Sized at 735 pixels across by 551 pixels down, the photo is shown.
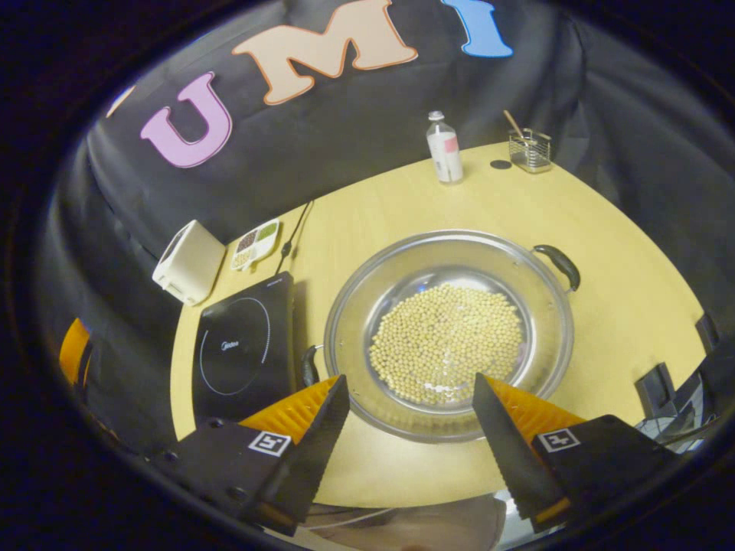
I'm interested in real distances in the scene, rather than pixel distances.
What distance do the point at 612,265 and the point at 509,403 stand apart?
0.36 m

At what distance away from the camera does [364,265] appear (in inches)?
13.54

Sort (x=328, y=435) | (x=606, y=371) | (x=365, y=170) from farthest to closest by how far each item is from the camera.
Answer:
(x=365, y=170) → (x=606, y=371) → (x=328, y=435)

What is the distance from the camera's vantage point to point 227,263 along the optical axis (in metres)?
0.68

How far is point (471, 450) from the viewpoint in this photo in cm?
20.1

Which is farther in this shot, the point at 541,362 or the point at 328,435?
the point at 541,362

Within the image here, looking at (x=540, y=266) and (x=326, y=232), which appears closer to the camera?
(x=540, y=266)

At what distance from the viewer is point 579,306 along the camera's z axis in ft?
0.79

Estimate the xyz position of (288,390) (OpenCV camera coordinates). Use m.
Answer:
(-0.115, 0.175, 0.291)

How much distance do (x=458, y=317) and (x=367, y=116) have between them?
0.54 meters

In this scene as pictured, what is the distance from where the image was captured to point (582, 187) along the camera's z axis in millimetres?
357

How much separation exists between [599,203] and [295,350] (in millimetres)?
683

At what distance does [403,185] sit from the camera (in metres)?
0.57

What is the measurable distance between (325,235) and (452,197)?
0.976 ft

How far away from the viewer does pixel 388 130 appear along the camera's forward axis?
51.3 cm

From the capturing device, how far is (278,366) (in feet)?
1.04

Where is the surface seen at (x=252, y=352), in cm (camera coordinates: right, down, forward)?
(-19.1, 13.6, 34.9)

